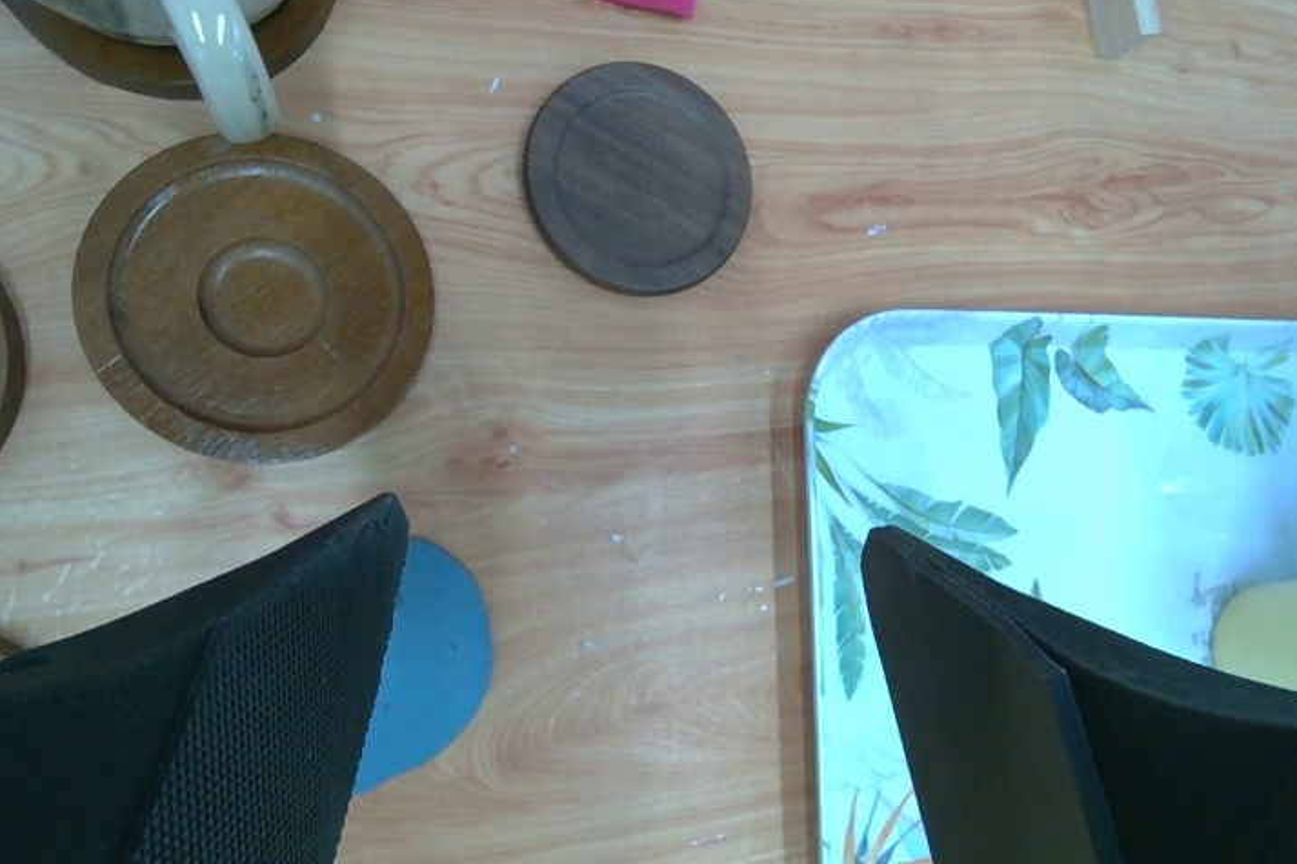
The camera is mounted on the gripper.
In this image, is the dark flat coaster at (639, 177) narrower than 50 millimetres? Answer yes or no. No
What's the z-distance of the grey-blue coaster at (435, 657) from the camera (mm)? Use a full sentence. From the lens, the grey-blue coaster at (435, 657) is about 272 millimetres away.
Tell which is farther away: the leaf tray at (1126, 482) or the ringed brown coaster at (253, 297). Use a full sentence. Ranking the leaf tray at (1126, 482) and the ringed brown coaster at (253, 297) by depth, the farther comes out as the leaf tray.
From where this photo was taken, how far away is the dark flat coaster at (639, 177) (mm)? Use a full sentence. The distance between the lens and the dark flat coaster at (639, 177) is 297 millimetres.
